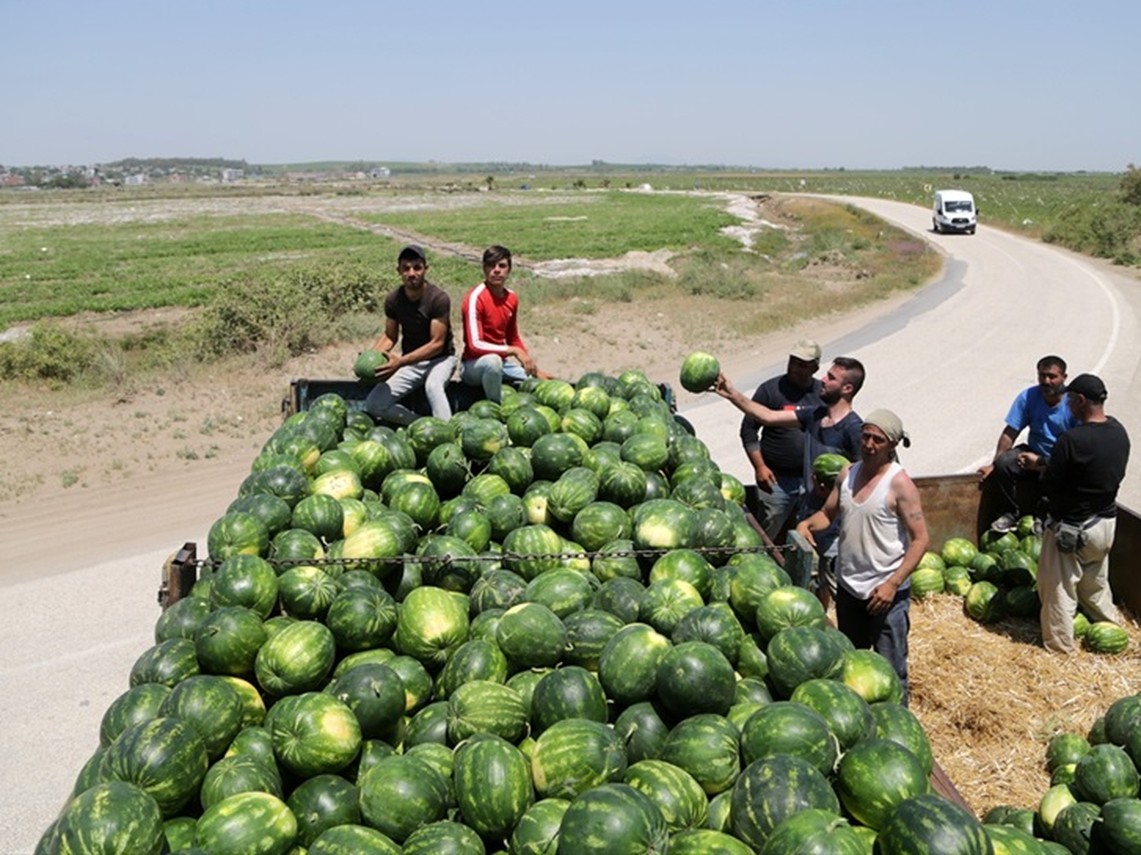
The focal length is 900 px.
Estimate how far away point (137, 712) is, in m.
4.027
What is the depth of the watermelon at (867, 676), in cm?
423.4
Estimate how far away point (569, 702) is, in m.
3.959
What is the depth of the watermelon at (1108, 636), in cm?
690.2
